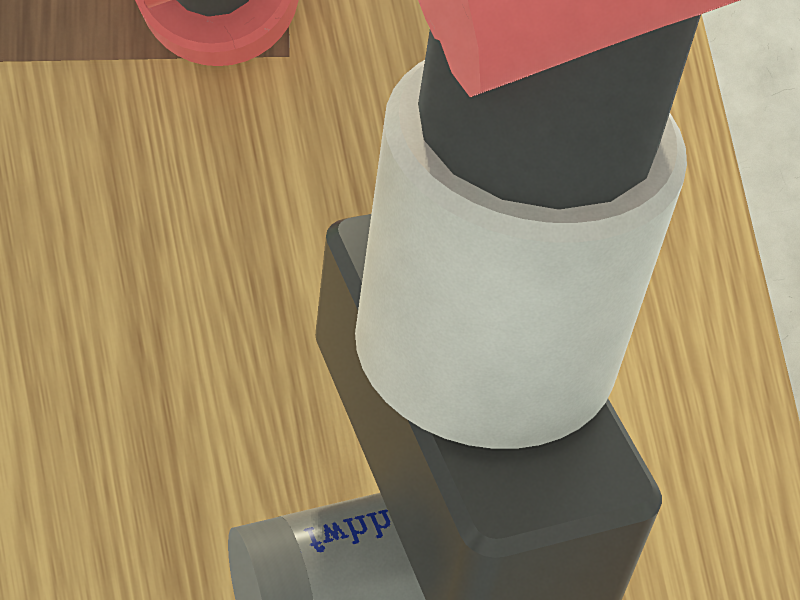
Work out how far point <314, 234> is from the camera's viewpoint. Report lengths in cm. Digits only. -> 87.3
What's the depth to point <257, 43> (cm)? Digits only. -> 86.2
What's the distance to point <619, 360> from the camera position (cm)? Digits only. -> 37.7
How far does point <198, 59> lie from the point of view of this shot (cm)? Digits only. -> 87.2
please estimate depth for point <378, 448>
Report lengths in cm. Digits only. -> 41.6
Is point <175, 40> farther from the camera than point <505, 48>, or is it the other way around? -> point <175, 40>
